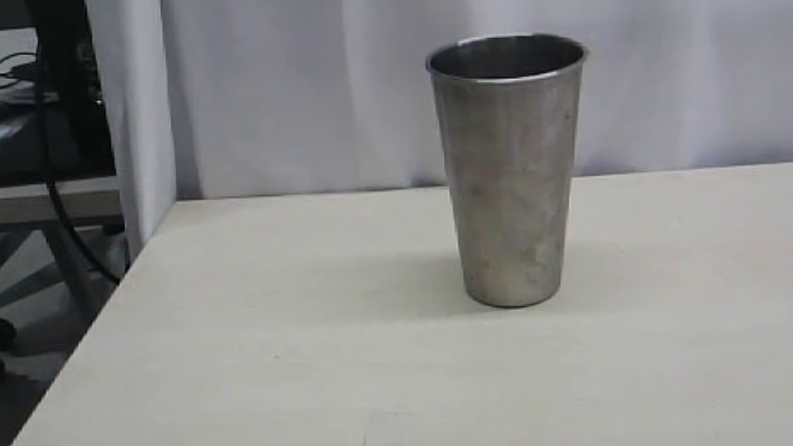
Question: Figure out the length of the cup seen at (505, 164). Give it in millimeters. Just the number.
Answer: 159

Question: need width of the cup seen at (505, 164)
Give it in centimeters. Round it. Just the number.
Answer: 7

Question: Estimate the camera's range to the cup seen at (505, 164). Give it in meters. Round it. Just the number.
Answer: 0.46

